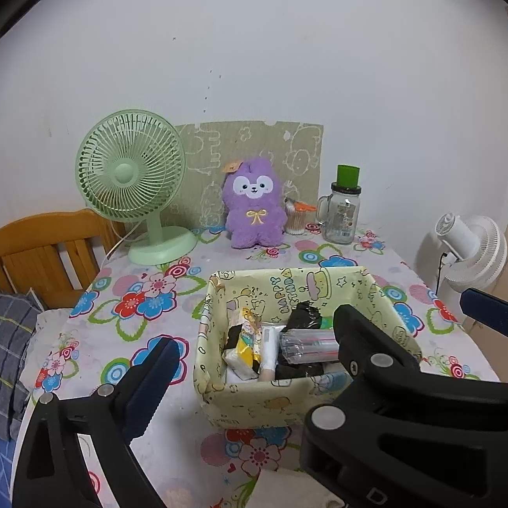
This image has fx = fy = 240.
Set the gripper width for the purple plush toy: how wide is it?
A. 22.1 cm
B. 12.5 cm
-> B. 12.5 cm
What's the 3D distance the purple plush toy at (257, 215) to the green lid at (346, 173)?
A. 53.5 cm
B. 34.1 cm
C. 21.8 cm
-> C. 21.8 cm
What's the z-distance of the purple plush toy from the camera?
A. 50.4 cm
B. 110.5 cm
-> A. 50.4 cm
